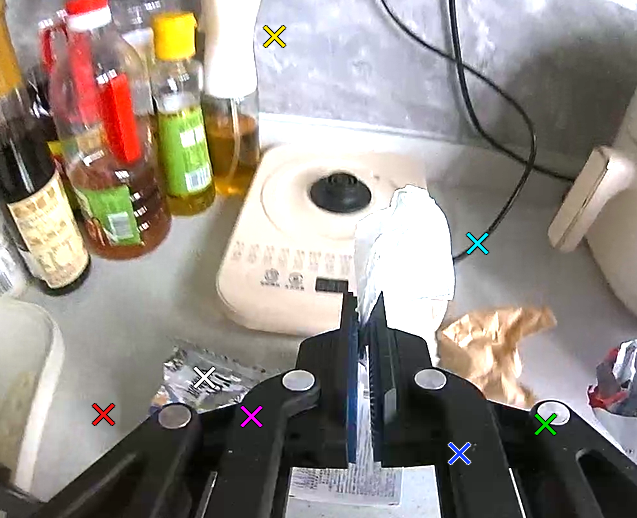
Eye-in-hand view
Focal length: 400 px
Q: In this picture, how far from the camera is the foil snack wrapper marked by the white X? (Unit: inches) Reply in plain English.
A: I'd say 9.2 inches.
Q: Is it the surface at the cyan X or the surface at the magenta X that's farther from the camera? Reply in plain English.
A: My answer is the surface at the cyan X.
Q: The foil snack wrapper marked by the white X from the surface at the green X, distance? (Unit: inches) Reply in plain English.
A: That's roughly 8.3 inches.
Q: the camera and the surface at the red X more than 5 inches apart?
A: yes
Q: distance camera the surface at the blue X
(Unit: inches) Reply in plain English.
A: It's about 2.3 inches away.
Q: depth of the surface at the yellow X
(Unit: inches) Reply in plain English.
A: I'd estimate 13.9 inches.
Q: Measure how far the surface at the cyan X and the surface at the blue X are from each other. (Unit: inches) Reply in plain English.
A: roughly 12.3 inches
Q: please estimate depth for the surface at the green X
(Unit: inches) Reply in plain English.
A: It's about 2.4 inches away.
